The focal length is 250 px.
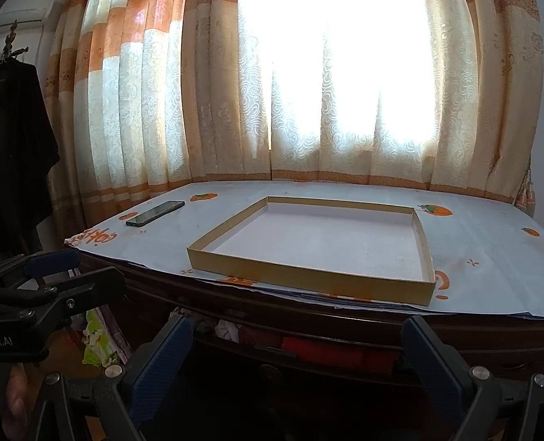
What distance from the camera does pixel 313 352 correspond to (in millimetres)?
242

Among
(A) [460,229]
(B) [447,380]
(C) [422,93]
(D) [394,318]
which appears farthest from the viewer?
(C) [422,93]

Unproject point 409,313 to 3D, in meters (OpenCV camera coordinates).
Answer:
(0.121, 0.081, 0.190)

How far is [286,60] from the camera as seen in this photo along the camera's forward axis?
0.639 metres

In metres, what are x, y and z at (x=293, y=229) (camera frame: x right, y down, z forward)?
(0.034, 0.015, 0.411)

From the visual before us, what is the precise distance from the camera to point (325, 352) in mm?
238

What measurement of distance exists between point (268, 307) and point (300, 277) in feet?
0.141

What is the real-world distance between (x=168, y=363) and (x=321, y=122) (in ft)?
2.278

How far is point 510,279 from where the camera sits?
204mm

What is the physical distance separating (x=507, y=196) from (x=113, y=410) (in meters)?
0.850

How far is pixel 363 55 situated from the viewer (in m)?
0.561

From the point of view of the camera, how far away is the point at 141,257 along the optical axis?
35.3 centimetres

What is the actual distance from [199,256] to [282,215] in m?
0.224

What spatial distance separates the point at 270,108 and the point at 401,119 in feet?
1.262

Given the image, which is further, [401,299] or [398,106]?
[398,106]

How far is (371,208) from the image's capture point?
0.434 metres

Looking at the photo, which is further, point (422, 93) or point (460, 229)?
point (422, 93)

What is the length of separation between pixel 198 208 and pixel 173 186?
0.446 meters

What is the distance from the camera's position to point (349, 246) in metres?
0.346

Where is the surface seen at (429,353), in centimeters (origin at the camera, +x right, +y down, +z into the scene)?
(5.4, 4.6, 6.7)

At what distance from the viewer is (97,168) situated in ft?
3.485

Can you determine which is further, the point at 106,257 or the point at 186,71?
the point at 186,71

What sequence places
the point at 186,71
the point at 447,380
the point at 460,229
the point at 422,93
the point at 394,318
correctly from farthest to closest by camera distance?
the point at 186,71
the point at 422,93
the point at 460,229
the point at 394,318
the point at 447,380
